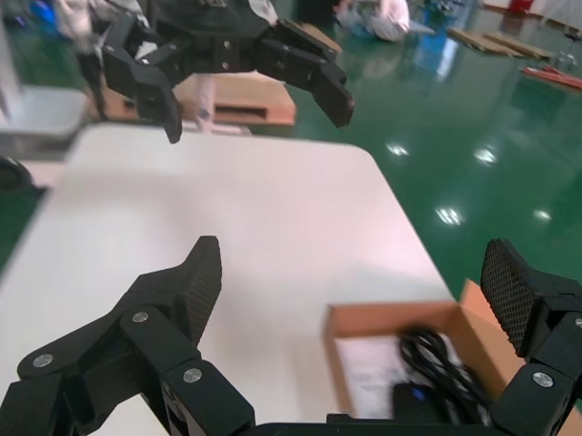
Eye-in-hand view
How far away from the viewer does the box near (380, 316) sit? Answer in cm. It's about 48.5 cm away.
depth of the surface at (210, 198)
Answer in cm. Estimated at 69.9 cm.
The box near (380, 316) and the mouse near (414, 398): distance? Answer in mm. About 97 mm apart.
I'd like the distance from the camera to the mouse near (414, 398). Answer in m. It's 0.426 m away.
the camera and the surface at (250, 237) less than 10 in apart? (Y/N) N
